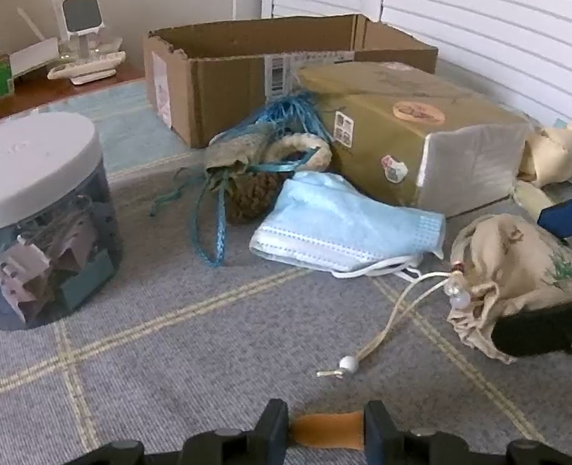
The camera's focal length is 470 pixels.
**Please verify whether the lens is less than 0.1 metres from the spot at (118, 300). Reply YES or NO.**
NO.

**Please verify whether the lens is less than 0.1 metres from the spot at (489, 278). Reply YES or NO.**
NO.

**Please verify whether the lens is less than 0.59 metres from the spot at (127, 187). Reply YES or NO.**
YES.

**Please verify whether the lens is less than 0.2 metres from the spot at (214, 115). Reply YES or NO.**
NO.

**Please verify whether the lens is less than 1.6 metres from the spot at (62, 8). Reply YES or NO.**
YES.

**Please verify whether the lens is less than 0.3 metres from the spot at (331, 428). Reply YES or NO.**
YES.

